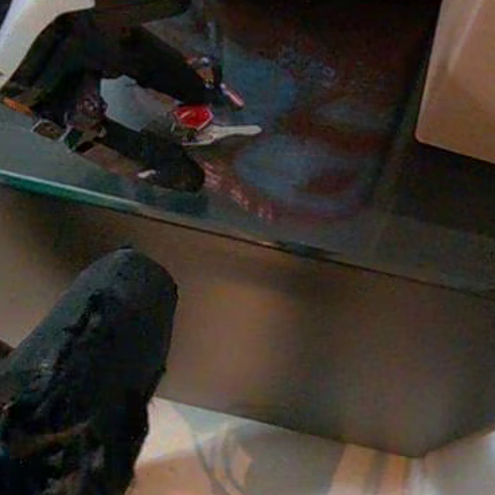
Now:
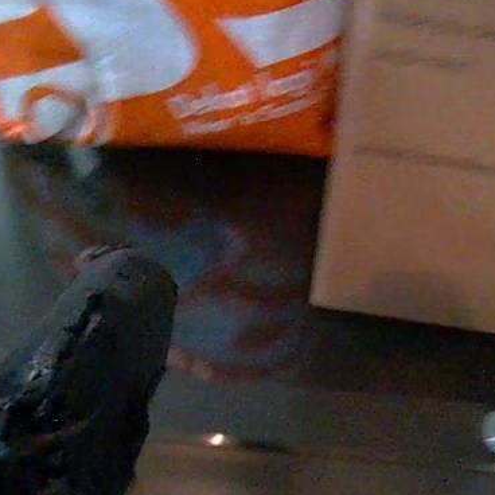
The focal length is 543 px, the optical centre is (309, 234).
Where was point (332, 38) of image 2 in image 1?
out of view
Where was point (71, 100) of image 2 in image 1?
out of view
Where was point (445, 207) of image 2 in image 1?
out of view
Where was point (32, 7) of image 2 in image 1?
out of view
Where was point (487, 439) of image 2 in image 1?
out of view
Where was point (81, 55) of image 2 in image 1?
out of view
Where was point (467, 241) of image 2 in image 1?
out of view
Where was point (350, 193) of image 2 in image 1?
[482, 21]
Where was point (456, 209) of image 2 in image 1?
out of view
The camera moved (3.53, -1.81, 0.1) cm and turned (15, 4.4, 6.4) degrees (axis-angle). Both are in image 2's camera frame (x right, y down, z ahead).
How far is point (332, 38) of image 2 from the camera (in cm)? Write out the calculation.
In image 1: out of view, so can't triangulate
Depth ≈ 37.4 cm
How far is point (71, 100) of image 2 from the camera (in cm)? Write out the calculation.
In image 1: out of view, so can't triangulate
Depth ≈ 40.9 cm
